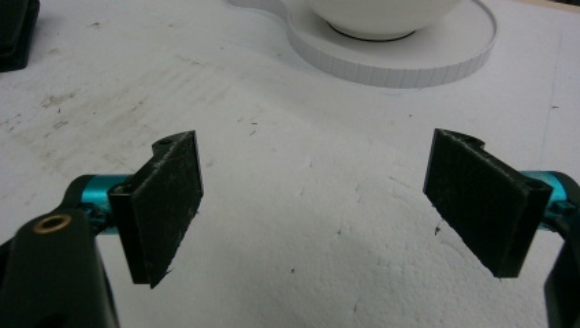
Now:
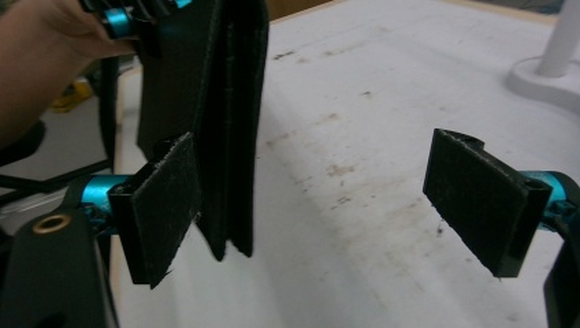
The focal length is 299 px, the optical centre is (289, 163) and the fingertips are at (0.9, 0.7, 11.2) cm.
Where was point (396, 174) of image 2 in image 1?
[120, 87]
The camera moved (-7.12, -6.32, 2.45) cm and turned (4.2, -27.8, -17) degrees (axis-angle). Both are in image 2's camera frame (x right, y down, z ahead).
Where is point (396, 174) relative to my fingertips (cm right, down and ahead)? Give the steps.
Same point in image 1: (120, 87)
Lens distortion: small
Corrected for the turn = (120, 87) rotated by (-4.2, 27.8, 17) degrees = (301, 97)
Shift in x = 301 − 396 = -95 px
Pixels from centre = 301 − 289 = 12 px
Depth = (focal length × move right − pixels from centre × move ahead) / shift = (299 × (-7.12) − 12 × 2.45) / (-95) = (-2128.88 − 29.4) / (-95) = -2158.28 / (-95) = 22.7 cm
Right of the camera = (x − centre x) × depth / focal length = (396 − 289) × 22.7 / 299 = 8.1 cm
Down from the camera = (y − centre y) × depth / focal length = (174 − 163) × 22.7 / 299 = 0.8 cm
Offset = (right, down, depth) − fingertips = (8.1, 0.8, 22.7) − (0.9, 0.7, 11.2) = (7.2, 0.1, 11.5) cm
Between the fingers? no
